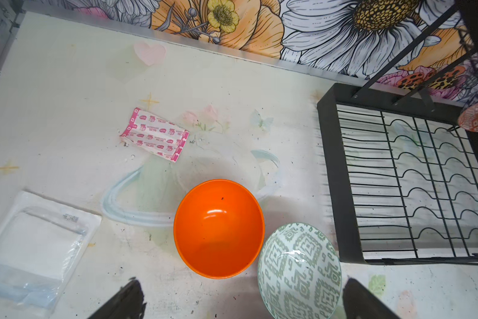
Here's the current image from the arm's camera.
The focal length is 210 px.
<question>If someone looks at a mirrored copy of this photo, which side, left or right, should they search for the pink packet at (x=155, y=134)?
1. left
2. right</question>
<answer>2</answer>
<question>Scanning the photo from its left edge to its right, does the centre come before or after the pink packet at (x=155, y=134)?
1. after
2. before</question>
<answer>1</answer>
